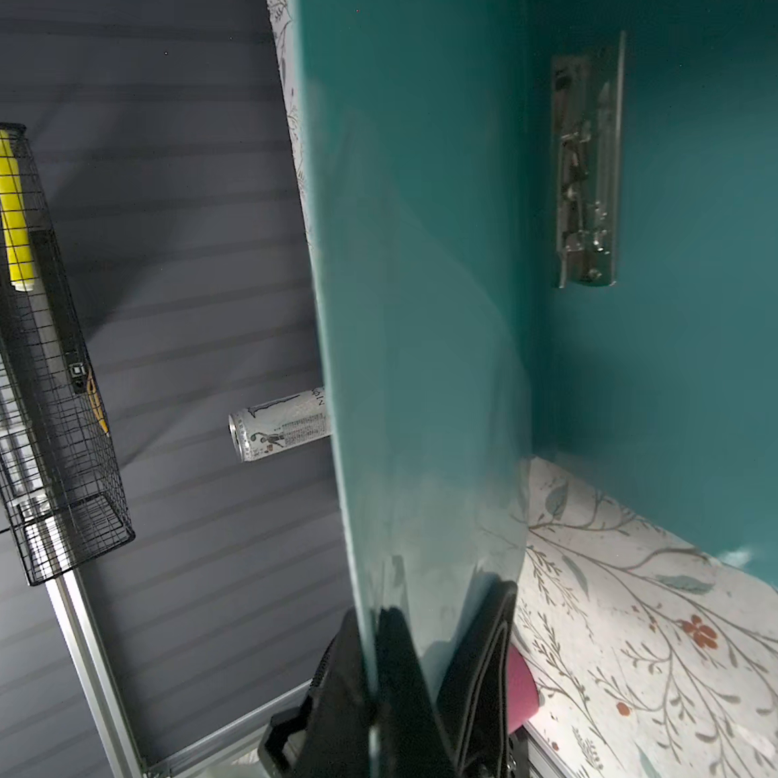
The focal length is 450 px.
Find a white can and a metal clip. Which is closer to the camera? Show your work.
White can: at (285, 422), depth ≈ 51.5 cm
Metal clip: at (585, 78), depth ≈ 20.1 cm
Comparison: 20.1 < 51.5
Closer: metal clip
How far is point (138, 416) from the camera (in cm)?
58.0
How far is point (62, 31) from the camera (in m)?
0.486
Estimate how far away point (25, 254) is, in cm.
37.6
